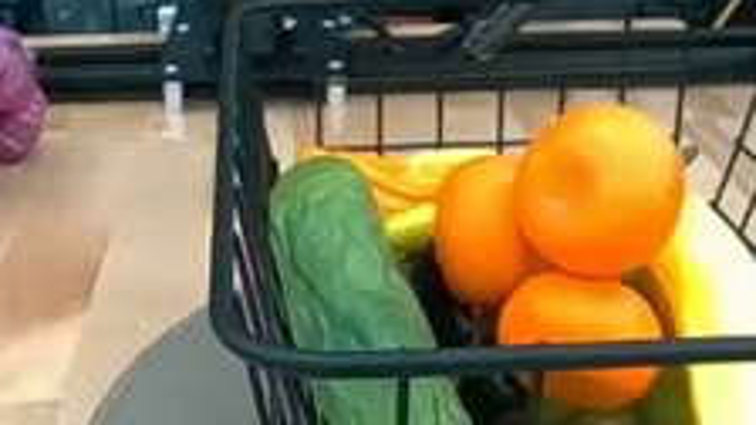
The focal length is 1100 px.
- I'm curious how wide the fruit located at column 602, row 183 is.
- That'd be about 44 mm.
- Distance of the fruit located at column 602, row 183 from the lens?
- The camera is 287 mm from the fruit located at column 602, row 183.
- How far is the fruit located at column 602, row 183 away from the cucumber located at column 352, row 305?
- Approximately 74 mm.
